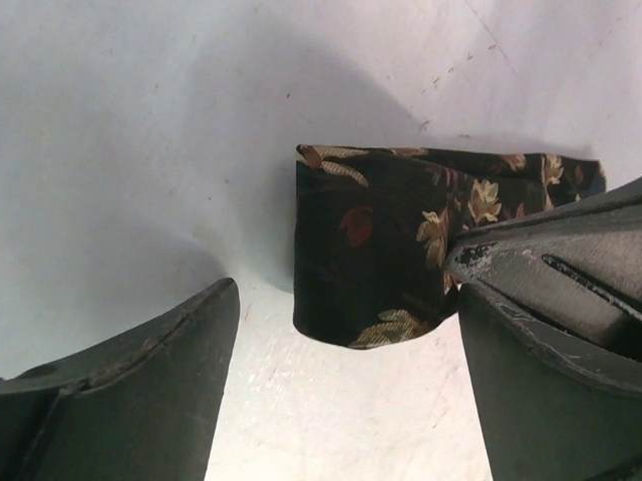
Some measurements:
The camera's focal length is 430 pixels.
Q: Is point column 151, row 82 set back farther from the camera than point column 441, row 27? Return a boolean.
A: false
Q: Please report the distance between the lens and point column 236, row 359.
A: Roughly 16.3 centimeters.
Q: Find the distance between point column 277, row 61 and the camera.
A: 14.9 centimeters from the camera.
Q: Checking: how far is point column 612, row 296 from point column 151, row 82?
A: They're about 16.4 centimeters apart.
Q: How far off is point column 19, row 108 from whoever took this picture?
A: I'd say 11.2 centimeters.
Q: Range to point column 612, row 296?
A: Roughly 14.2 centimeters from the viewpoint.
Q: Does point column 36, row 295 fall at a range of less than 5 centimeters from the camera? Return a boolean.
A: false
